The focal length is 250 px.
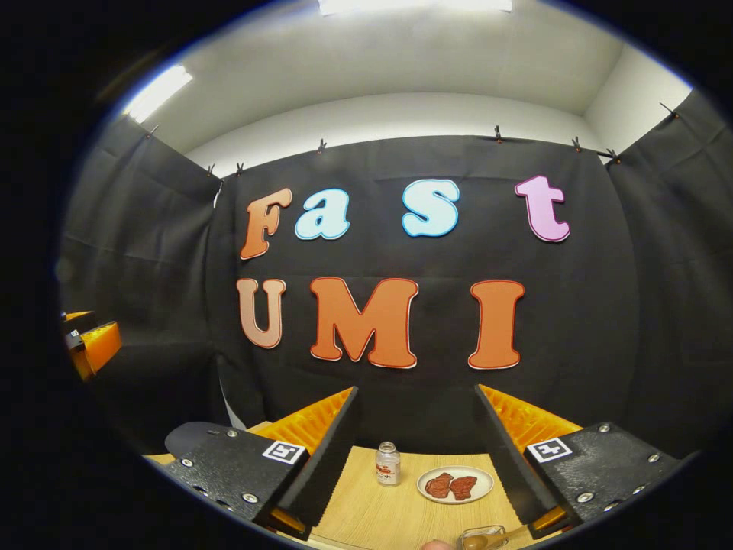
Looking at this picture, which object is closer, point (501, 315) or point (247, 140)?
point (501, 315)

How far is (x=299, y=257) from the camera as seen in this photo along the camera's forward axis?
2.985 ft

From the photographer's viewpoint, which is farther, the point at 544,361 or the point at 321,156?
the point at 321,156

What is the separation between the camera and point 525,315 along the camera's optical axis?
61.6cm

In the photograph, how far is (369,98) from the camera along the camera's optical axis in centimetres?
131.4

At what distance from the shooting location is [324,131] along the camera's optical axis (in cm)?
121.8

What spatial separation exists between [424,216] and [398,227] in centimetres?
9.7

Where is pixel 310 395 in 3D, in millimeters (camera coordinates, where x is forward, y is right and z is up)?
(813, -235, -508)

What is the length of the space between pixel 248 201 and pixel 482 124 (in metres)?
1.27

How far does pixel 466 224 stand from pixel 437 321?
1.211 feet

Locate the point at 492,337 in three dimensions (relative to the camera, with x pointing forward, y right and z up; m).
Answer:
(0.639, 0.370, -0.214)

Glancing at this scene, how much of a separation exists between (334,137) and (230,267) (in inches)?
37.21

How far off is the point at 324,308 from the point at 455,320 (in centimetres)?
43.5

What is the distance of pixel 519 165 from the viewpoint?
0.72 metres

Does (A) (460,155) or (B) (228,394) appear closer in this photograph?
(A) (460,155)

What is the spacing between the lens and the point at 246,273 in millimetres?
1008

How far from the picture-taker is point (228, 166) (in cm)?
126.3

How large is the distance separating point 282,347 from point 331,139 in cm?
120.4

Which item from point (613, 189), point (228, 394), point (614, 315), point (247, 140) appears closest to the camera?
point (614, 315)

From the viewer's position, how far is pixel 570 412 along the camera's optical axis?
48.0 centimetres

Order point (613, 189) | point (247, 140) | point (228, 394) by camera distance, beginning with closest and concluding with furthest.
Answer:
1. point (613, 189)
2. point (228, 394)
3. point (247, 140)

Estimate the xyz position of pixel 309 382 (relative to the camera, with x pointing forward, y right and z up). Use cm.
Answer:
(81.9, -23.0, -44.5)

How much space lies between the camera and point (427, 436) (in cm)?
63.8
